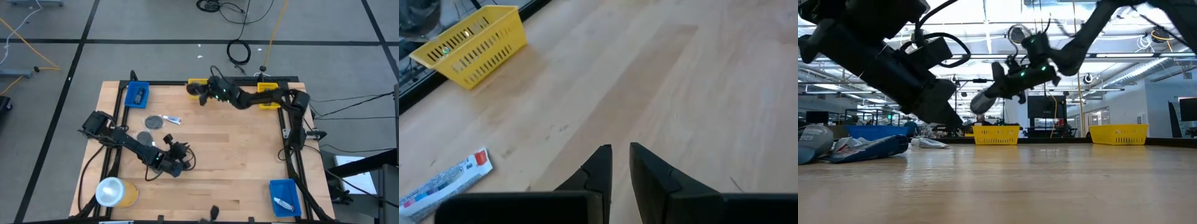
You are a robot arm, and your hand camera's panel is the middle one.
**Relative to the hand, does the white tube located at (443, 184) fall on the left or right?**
left

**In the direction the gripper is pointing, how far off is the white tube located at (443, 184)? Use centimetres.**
roughly 6.1 cm

